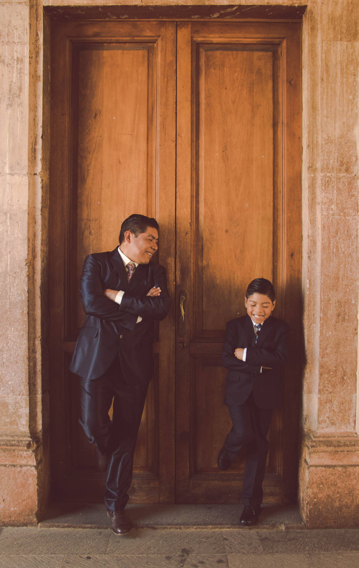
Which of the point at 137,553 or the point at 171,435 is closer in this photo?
the point at 137,553

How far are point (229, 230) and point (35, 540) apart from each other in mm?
2672

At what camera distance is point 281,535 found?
96.3 inches

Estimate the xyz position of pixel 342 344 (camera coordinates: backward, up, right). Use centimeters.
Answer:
(-257, -45, 123)

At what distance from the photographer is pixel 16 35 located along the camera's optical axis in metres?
2.51

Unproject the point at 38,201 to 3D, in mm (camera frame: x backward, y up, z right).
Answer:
(-2605, 628, -1071)

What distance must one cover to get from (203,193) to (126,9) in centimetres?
149

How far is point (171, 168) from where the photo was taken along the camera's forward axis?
108 inches

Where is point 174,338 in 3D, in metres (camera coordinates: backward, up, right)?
(-2.78, -0.44, -0.04)

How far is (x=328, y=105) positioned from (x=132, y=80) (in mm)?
1534

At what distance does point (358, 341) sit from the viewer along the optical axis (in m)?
2.58

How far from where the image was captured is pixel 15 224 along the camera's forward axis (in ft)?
8.34

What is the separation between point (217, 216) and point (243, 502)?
2200mm

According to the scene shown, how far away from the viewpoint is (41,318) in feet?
8.58

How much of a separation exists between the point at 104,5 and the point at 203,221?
1768 millimetres

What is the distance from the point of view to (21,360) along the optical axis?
8.44 feet

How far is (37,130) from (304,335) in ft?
8.50

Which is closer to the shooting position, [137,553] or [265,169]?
[137,553]

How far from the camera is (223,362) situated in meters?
2.53

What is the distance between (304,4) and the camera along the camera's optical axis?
2.54m
